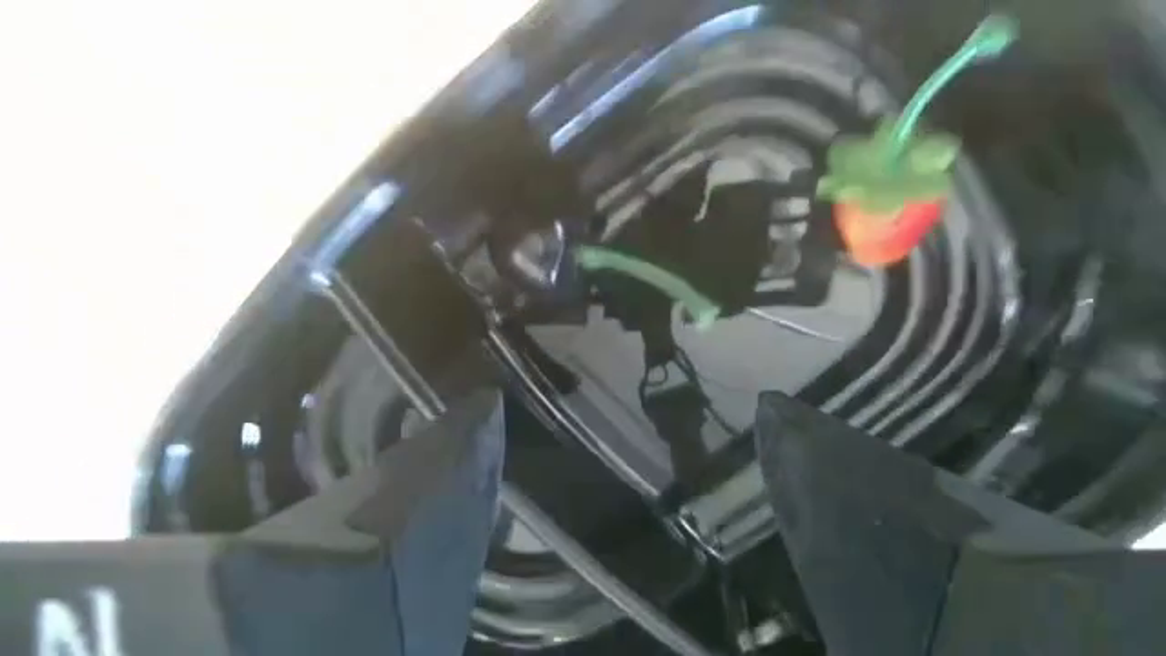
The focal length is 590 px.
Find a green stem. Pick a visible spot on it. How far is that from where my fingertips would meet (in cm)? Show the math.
Where the fingertips would meet: pixel (637, 425), depth ~ 10.9 cm
Green stem: pixel (596, 257), depth ~ 15.0 cm
Ahead = object depth - fingertip depth = 15.0 - 10.9 = 4.1 cm
Right of the fingertips ~ -0.6 cm
Down from the fingertips ~ -3.5 cm
Straight-line distance = sqrt(ahead**2 + right**2 + down**2) = sqrt(4.1**2 + (-0.6)**2 + (-3.5)**2) = 5.4 cm
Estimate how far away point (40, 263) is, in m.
0.17
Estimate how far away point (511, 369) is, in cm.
15.4
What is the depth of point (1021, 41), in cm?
9.9
